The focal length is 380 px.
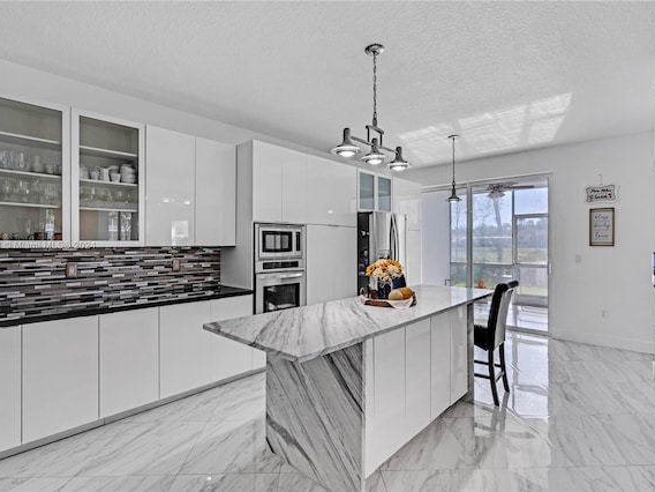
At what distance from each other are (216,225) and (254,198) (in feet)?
1.48

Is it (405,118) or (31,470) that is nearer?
(31,470)

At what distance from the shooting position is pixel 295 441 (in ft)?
7.12

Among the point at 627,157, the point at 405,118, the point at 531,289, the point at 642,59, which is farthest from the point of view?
the point at 531,289

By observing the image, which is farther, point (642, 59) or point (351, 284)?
point (351, 284)

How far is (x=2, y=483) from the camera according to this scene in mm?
2024

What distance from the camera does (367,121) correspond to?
4014mm

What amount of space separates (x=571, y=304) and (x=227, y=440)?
463cm

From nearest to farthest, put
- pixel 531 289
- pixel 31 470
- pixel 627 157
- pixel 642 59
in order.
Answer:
1. pixel 31 470
2. pixel 642 59
3. pixel 627 157
4. pixel 531 289

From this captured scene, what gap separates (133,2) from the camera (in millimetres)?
2063

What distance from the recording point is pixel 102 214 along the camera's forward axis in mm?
2927

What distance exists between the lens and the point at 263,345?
5.31 feet

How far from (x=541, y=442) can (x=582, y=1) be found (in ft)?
8.66

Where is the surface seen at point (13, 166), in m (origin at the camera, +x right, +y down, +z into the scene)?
(-2.13, -0.54, 2.50)

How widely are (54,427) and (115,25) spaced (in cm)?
256

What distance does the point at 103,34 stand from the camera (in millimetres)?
2350

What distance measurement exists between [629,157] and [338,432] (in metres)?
4.89

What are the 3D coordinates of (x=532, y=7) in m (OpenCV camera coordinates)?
(1.15, -1.34, 2.15)

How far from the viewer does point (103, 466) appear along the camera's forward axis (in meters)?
2.19

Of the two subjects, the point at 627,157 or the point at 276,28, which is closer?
the point at 276,28

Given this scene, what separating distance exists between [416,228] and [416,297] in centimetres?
301

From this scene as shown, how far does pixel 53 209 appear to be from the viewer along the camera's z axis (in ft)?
8.72

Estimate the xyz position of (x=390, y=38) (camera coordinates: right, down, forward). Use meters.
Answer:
(0.40, -1.33, 2.44)
